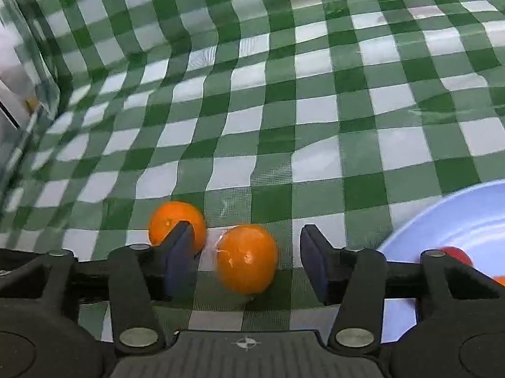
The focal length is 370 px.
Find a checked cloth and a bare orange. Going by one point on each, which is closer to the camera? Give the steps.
Checked cloth: pixel (333, 24), depth ≈ 35.8 cm
Bare orange: pixel (246, 251), depth ≈ 19.5 cm
Depths: 19.5 < 35.8
Closer to the camera: bare orange
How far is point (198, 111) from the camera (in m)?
0.34
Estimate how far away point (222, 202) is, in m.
0.25
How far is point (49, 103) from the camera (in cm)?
42.1
